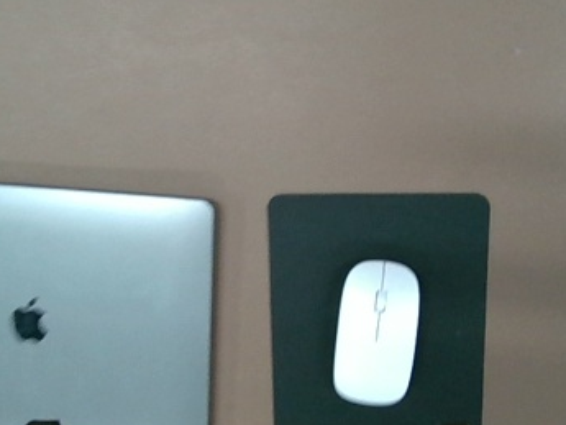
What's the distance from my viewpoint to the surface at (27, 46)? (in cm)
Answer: 48.6
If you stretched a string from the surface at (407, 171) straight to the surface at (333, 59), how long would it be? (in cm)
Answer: 9.7
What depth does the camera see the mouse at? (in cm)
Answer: 46.9
